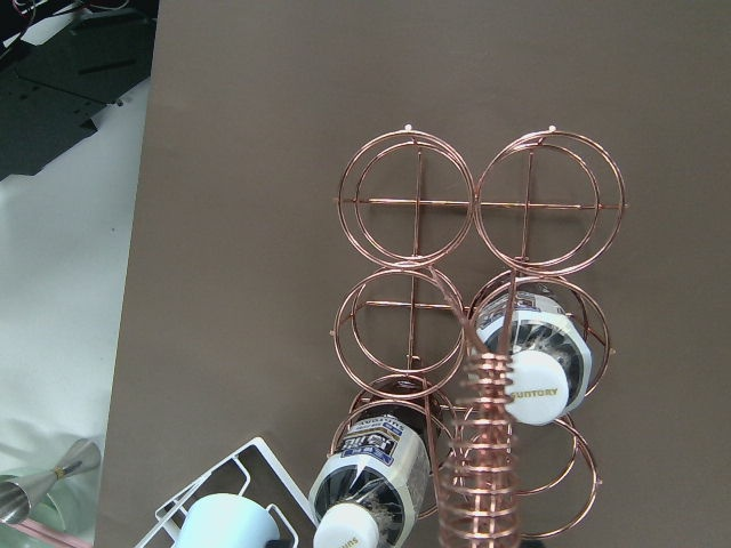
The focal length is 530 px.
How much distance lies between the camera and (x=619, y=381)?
43.4 cm

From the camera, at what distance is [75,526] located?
2.004 feet

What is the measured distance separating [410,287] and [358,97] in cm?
16.5

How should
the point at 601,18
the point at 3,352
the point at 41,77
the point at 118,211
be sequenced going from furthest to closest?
the point at 3,352
the point at 118,211
the point at 41,77
the point at 601,18

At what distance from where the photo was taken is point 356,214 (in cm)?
45.3

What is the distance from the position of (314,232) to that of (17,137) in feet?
1.061

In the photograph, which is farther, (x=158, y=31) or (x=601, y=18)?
(x=158, y=31)

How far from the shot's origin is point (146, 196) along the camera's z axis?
0.485m

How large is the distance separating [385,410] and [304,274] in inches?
5.74

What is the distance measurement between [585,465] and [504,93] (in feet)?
1.035

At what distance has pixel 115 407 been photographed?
513 millimetres

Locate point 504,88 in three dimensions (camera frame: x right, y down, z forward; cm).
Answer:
(11.0, -15.1, 42.5)

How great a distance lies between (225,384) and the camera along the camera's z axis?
0.492 m

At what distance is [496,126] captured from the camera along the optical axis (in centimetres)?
42.9

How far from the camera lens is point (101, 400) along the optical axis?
63.5cm

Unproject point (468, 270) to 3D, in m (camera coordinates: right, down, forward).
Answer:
(0.086, -0.006, 0.445)

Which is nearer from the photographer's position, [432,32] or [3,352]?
[432,32]

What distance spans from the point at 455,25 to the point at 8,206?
0.550m

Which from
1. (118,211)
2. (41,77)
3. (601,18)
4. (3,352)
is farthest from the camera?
(3,352)

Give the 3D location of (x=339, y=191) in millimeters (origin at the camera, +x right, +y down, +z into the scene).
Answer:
(-22, -73, 453)

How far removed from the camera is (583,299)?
42.9 cm

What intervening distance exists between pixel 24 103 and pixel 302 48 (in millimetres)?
260

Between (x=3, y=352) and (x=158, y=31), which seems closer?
(x=158, y=31)
